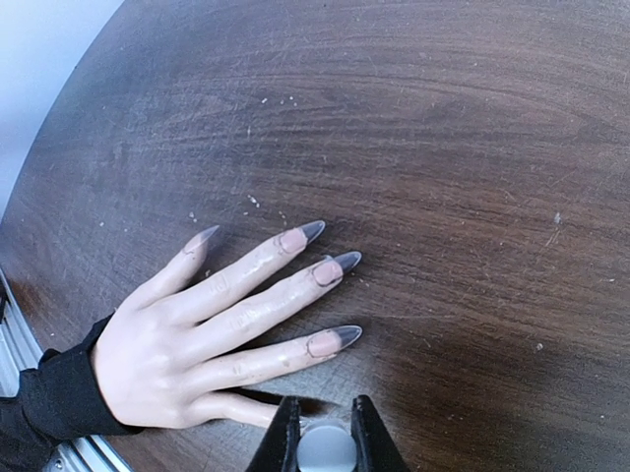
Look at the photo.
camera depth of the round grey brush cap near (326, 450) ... 6.4 cm
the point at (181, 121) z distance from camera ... 24.8 cm
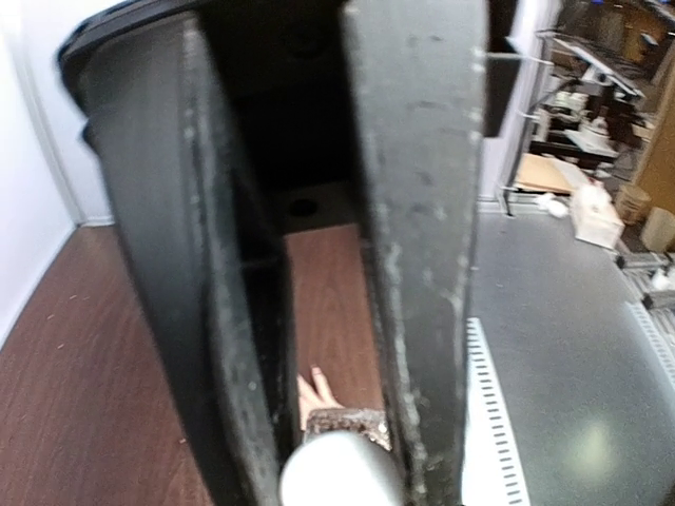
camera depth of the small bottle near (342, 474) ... 5.5 cm
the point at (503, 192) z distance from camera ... 72.5 cm
